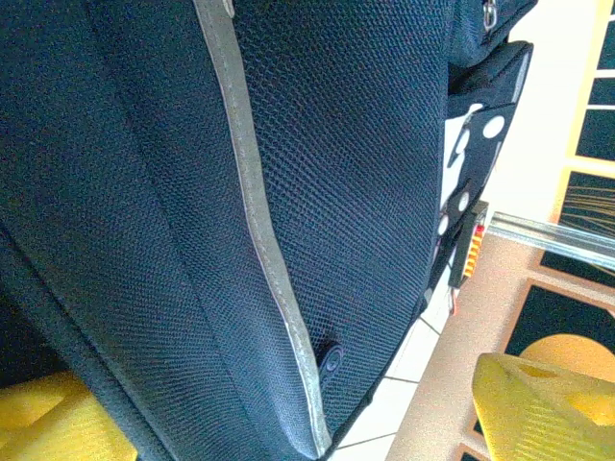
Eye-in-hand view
<question>In the actual world, the surface at column 515, row 197 is how far from the surface at column 600, row 85 in cm?</question>
<answer>33.4</answer>
<question>Relative to the camera, is the surface at column 556, row 136 nearer than the surface at column 600, row 17? Return a boolean.</question>
<answer>False</answer>
<question>Would the surface at column 523, row 178 be farther from the viewpoint than the surface at column 468, row 84? Return a boolean.</question>
<answer>True</answer>
<question>Distance of the surface at column 523, row 178 relative to the surface at column 556, row 136 in cm?</question>
<answer>13.9</answer>
<question>how far away is the surface at column 407, row 440 from the surface at column 468, row 84
[cm]</question>
<answer>73.5</answer>
<question>How far does the camera sit from the surface at column 407, row 440 in cm?</question>
<answer>73.7</answer>
<question>If I'm looking through this camera, how far away is the surface at column 515, row 197 in cm?</question>
<answer>72.5</answer>
<question>What is the depth value of the surface at column 600, row 85 in cm?</question>
<answer>41.5</answer>
